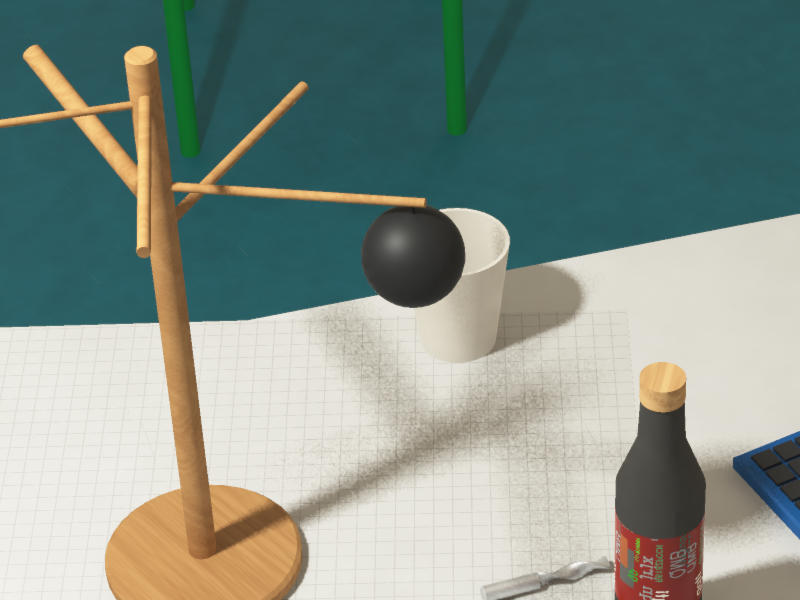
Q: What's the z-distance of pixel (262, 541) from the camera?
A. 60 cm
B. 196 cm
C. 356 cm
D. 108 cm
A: B
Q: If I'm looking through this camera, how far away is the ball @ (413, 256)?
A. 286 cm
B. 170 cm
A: B
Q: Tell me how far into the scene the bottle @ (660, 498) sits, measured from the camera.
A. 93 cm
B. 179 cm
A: B
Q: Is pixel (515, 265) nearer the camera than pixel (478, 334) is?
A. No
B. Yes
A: A
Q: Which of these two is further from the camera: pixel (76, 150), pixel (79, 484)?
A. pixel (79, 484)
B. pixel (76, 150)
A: B
